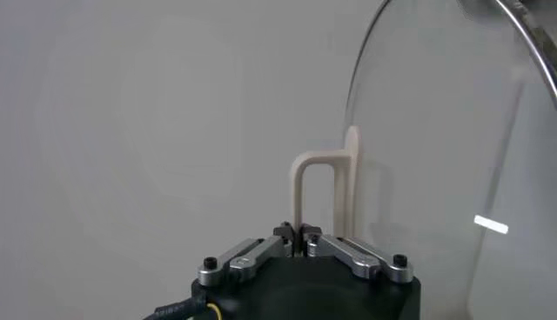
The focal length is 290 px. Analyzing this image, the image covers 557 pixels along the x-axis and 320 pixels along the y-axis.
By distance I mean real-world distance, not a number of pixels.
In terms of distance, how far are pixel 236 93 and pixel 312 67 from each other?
0.137 m

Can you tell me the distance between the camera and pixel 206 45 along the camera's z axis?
0.486 meters

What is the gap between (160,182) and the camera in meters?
0.540

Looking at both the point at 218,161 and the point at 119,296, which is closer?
the point at 218,161

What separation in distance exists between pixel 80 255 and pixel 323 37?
0.636 m

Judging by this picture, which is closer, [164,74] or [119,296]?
[164,74]

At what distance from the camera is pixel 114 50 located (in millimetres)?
504

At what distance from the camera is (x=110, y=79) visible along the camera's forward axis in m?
0.514

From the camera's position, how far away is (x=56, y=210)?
1.868 ft

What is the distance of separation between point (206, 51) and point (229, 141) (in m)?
0.158

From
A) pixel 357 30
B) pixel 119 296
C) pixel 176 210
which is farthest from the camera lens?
pixel 119 296

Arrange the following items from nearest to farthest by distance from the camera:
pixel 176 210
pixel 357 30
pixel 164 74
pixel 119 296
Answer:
pixel 357 30 → pixel 164 74 → pixel 176 210 → pixel 119 296

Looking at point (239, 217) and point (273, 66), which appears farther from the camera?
point (239, 217)

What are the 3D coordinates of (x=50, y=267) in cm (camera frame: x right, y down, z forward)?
(-48.5, 22.0, 59.5)

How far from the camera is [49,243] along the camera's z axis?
1.918ft

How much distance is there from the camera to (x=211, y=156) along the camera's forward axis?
1.715ft

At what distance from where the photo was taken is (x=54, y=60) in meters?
0.516

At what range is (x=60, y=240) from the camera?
1.907ft

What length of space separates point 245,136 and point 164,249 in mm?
281

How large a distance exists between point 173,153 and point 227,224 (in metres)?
0.167

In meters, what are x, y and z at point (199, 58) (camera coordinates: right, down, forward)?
(-0.141, -0.179, 0.491)

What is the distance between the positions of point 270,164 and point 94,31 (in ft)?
1.282

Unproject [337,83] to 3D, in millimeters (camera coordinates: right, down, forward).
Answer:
(94, -133, 482)
